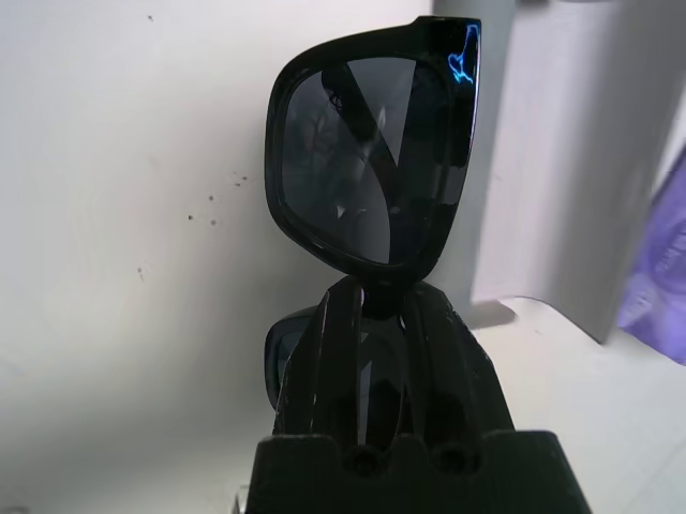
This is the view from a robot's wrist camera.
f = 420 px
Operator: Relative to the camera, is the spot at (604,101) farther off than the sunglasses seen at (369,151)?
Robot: Yes
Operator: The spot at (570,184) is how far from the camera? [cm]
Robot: About 21.7 centimetres
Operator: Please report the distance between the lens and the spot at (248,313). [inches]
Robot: About 7.8 inches
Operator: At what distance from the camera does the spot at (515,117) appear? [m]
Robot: About 0.201 metres
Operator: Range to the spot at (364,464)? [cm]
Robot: About 6.3 centimetres
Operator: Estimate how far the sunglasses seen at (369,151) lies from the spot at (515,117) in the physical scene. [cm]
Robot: About 12.7 centimetres
